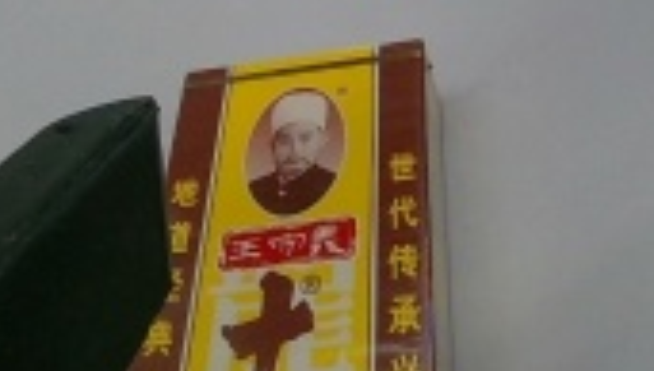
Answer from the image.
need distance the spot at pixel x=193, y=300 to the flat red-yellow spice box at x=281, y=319 ~1.9 cm
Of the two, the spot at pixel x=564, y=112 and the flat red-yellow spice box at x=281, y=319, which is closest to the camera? The flat red-yellow spice box at x=281, y=319, I think.
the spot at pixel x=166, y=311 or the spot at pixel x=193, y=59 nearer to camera The spot at pixel x=166, y=311 is in front.
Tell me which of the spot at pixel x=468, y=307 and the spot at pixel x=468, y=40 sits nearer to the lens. The spot at pixel x=468, y=307 is closer.
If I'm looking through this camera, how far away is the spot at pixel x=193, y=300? The camera is 17.0 cm from the spot at pixel x=193, y=300.
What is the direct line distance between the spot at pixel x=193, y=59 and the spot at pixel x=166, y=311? My estimate is 9.2 cm.
